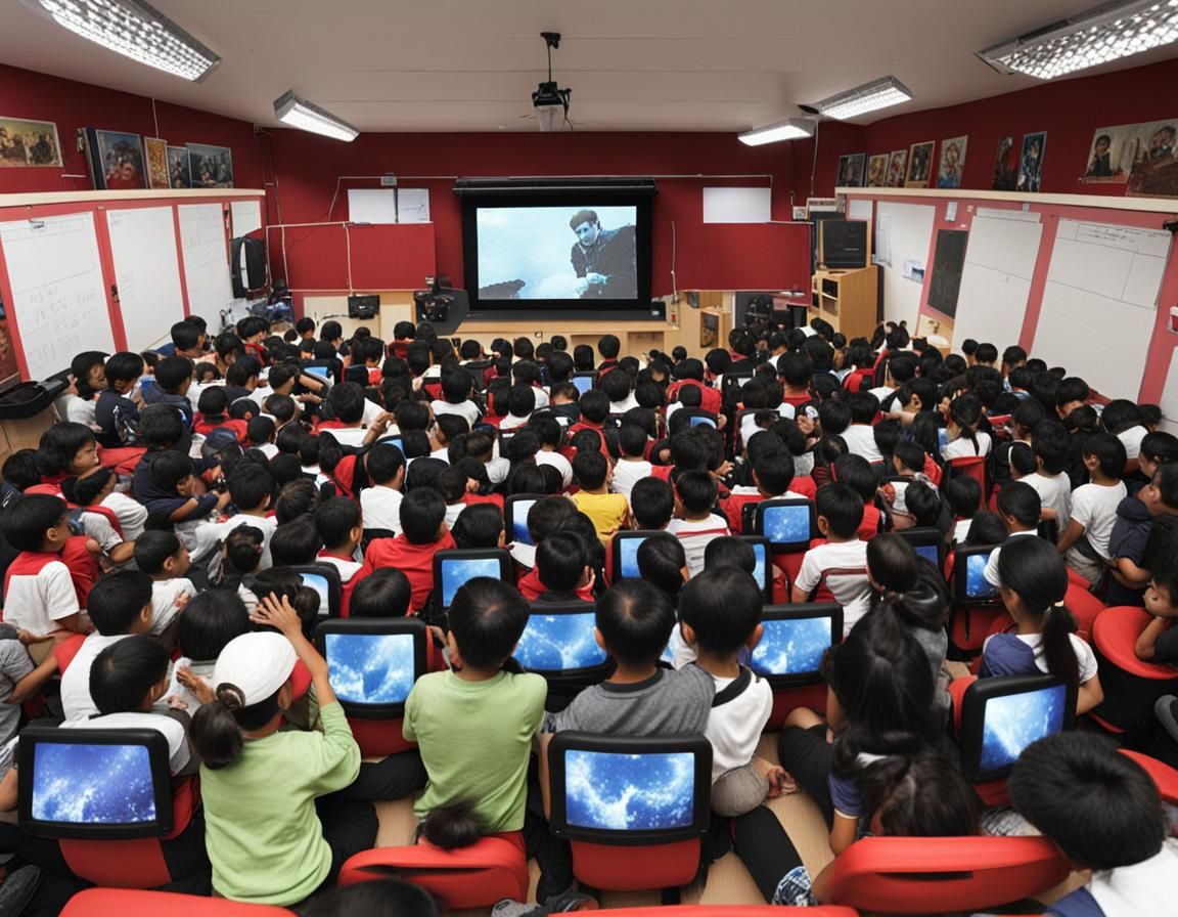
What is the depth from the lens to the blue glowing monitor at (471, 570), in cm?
285.7
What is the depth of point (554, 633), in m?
2.510
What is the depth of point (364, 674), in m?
2.348
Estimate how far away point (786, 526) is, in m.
3.404
